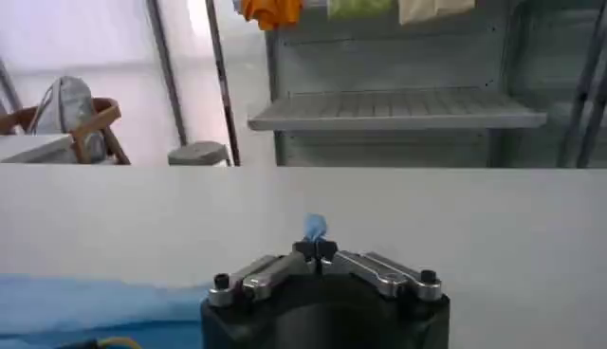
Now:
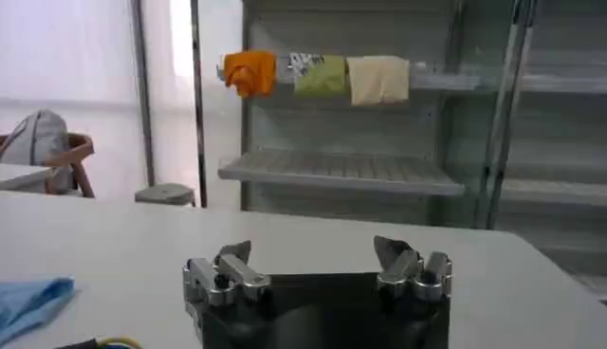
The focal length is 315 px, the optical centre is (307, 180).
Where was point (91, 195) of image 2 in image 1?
[126, 161]
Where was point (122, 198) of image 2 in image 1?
[155, 162]
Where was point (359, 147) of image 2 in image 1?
[406, 80]
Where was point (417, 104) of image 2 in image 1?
[479, 18]
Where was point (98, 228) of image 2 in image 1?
[110, 199]
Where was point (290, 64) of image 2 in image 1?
out of view
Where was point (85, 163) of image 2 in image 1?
[114, 128]
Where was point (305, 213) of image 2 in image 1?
[347, 162]
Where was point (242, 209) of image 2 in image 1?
[278, 163]
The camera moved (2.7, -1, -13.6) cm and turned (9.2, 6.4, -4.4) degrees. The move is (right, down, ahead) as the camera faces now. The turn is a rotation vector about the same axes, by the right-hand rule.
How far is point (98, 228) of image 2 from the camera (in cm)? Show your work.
Match in image 1: (110, 199)
Lens distortion: small
Without the rotation = (110, 199) rotated by (-9.2, -6.4, 4.4) degrees = (49, 236)
Shift in x = 49 - 98 = -49 px
Pixels from centre = 49 - 307 = -258 px
Depth = (focal length * move right - pixels from centre * move ahead) / shift = (315 * 2.7 - (-258) * (-13.6)) / (-49) = (850.5 - 3508.8) / (-49) = -2658.3 / (-49) = 54.3 cm
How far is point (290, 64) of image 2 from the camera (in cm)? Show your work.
Match in image 1: out of view, so can't triangulate
Depth by eye: about 109.7 cm
